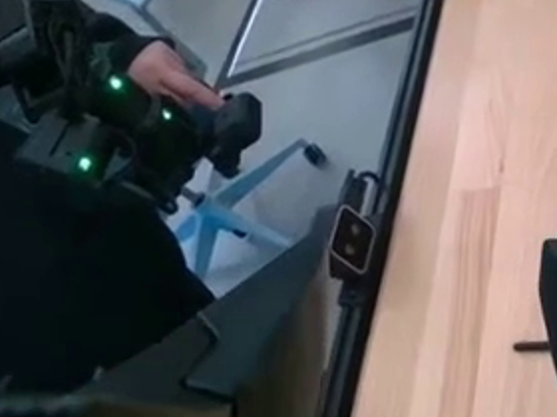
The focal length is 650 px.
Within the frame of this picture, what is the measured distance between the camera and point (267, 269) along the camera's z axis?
94 millimetres

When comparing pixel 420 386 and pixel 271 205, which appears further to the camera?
pixel 271 205

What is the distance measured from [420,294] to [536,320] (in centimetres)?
9.5

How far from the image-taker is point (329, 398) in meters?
0.484

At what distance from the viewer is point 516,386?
0.391 meters

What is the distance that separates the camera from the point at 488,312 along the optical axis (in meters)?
0.430

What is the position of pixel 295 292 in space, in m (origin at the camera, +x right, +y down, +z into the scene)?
(0.002, 0.011, 0.084)

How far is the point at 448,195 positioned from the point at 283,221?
151.2cm

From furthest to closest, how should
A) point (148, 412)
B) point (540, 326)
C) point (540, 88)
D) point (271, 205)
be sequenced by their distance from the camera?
point (271, 205) > point (540, 88) > point (540, 326) > point (148, 412)

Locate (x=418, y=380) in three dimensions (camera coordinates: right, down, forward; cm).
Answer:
(9.7, 11.7, 44.2)

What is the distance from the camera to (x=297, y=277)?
89mm

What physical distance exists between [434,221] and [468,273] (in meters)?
0.060

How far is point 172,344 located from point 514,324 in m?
0.382

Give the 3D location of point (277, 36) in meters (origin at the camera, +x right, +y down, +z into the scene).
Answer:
(0.002, -0.718, 2.676)

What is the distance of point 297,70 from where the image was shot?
2.431m

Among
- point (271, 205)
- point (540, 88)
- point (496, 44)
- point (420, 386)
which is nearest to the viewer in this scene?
point (420, 386)

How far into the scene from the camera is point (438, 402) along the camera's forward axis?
0.423 meters

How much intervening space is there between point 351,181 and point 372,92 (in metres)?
1.575

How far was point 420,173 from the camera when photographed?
1.771 ft

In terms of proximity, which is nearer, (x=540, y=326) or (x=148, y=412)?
(x=148, y=412)

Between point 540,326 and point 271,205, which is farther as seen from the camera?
point 271,205

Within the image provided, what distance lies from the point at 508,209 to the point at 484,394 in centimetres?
13.6

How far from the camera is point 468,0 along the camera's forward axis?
0.615 metres
